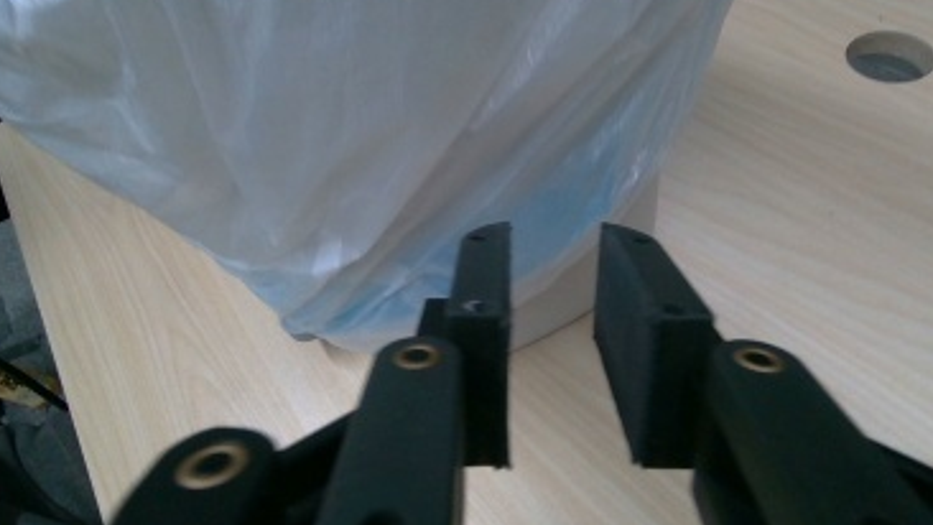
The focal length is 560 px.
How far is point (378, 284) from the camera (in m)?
0.18
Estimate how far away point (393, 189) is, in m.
0.14
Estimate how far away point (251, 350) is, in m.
0.32
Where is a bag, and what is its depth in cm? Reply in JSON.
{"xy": [342, 113], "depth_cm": 12.1}
